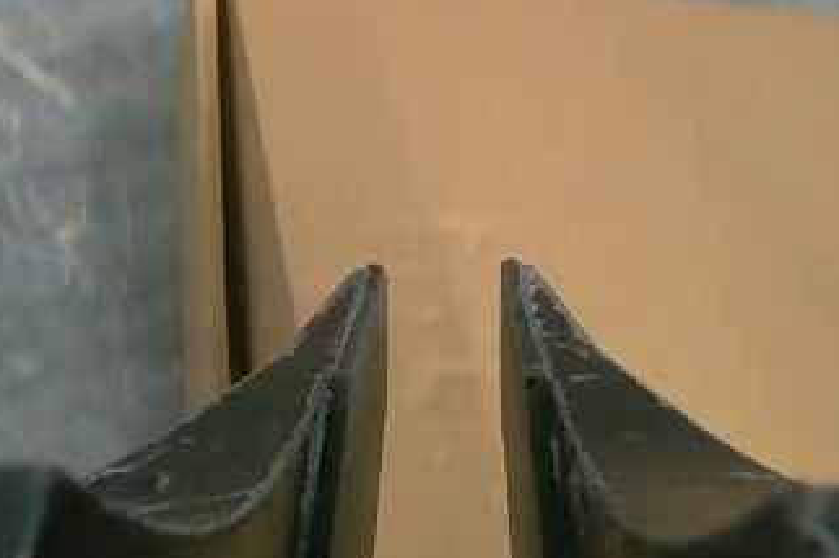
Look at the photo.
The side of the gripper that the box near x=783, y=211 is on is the right.
